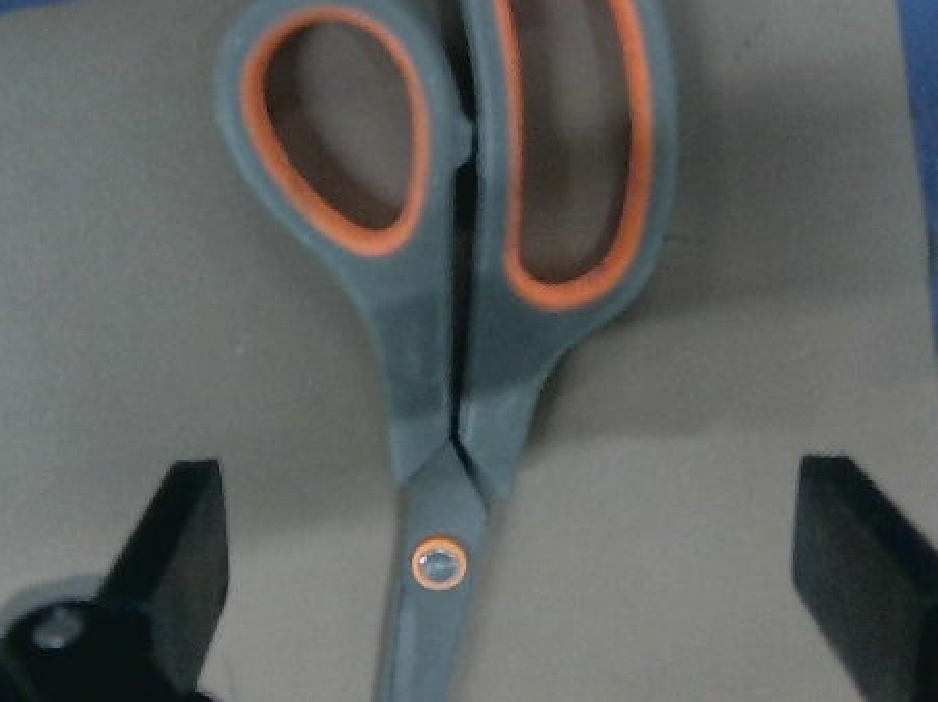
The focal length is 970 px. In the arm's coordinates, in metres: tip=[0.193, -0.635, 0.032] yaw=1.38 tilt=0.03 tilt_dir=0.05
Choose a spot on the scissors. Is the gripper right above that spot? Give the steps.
Scissors: at (462, 400)
Where the gripper would land: (505, 425)
Error right in the picture ≈ -0.008 m
Error up in the picture ≈ 0.005 m
Picture right, in the arm's axes = (cos(yaw), sin(yaw)) = (cos(1.38), sin(1.38)) = (0.190, 0.982)
Picture up, in the arm's axes = (-sin(yaw), cos(yaw)) = (-0.982, 0.190)
Move = error right × picture right + error up × picture up = -0.008 × (0.190, 0.982) + 0.005 × (-0.982, 0.190) = (-0.006, -0.007) m
Target = tip + move = (0.193, -0.635) + (-0.006, -0.007) = (0.187, -0.642) m
Length of the move = √((-0.006)² + (-0.007)²) = 0.009 m
Lined up (within 0.02 m)? 0.009 < 0.02, so yes
